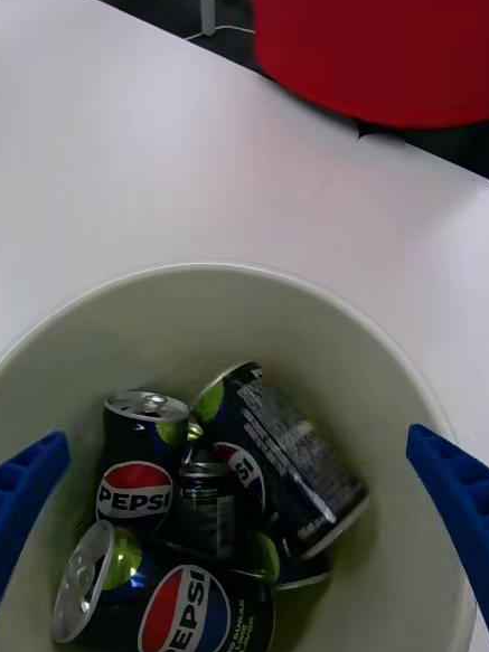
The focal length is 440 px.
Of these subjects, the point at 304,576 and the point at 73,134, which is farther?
the point at 73,134

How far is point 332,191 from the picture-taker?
20.42 inches

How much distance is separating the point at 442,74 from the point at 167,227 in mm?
346

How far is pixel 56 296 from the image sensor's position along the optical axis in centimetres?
44.7

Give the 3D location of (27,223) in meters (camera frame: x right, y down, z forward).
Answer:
(-0.241, -0.114, 0.482)

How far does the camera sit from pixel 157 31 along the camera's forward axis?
2.086 ft

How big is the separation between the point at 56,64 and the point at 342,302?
1.984 ft

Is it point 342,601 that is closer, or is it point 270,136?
point 342,601

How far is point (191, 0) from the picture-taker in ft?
6.605

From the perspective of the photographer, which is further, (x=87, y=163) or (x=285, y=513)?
(x=87, y=163)

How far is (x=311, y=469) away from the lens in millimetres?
232

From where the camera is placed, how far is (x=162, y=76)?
59.2 centimetres

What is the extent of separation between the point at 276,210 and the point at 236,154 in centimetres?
9.7

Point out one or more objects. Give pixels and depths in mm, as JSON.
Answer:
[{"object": "smaller slim grey can", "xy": [204, 507], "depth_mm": 248}]

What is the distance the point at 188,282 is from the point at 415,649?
0.575 ft

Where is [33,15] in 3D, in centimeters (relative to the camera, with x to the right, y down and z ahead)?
(-31.3, -46.0, 63.4)

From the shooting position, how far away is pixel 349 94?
20.97 inches

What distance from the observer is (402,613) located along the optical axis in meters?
0.182
